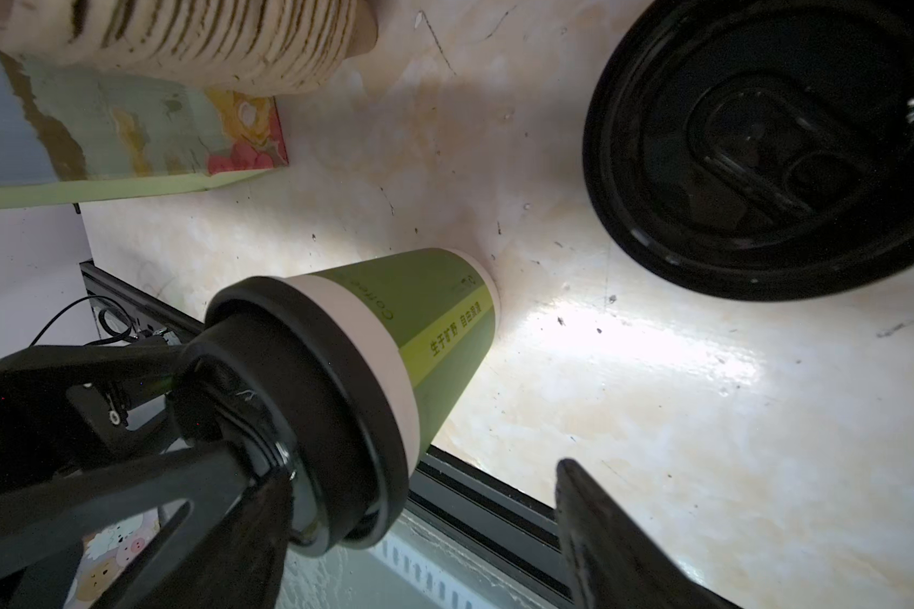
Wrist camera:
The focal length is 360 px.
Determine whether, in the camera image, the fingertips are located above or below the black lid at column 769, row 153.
Below

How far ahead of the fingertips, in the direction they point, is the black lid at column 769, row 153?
About 5.3 cm

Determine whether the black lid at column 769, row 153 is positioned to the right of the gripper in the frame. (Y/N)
Y

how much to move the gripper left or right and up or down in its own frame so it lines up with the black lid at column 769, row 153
Right 10.5 cm and up 7.0 cm

